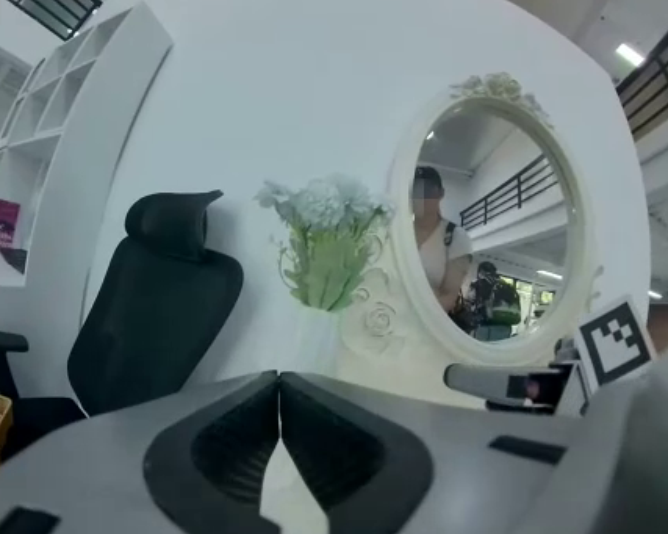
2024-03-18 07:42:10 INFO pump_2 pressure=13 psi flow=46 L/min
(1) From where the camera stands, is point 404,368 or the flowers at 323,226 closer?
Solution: The flowers at 323,226
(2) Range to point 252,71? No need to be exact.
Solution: 0.59 m
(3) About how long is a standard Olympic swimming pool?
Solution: 50 metres
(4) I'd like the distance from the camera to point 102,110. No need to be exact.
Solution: 0.47 m
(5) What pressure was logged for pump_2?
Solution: 13 psi
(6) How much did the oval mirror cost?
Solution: Can't tell from the photo.
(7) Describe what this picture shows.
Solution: A wide-angle view past a gripper's black jaws shows a white room with an office chair, pale flowers, white shelving and an ornate oval mirror reflecting people.
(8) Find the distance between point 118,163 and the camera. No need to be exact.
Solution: 0.61 m
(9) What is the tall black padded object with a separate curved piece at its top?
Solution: It is an office chair with a headrest.
